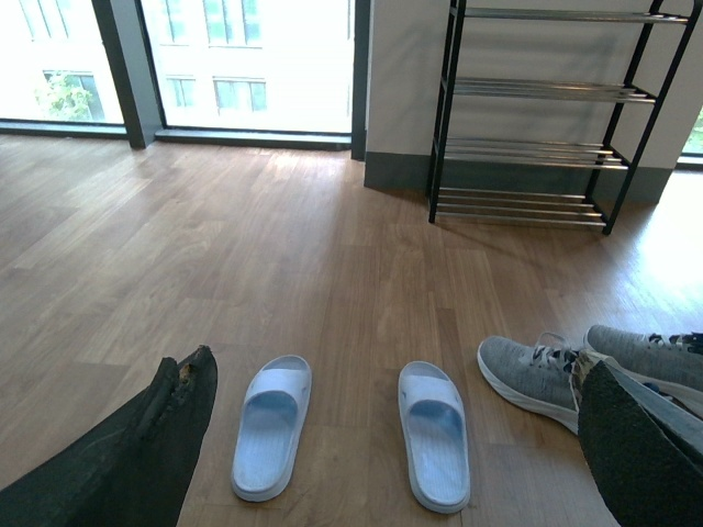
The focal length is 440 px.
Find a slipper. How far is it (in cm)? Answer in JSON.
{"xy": [433, 419], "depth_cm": 63.5}
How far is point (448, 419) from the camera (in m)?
0.635
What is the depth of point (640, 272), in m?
1.001
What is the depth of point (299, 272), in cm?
100.2
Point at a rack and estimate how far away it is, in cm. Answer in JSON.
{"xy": [567, 209], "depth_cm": 129.1}
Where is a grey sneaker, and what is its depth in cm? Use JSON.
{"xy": [528, 376], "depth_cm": 68.3}
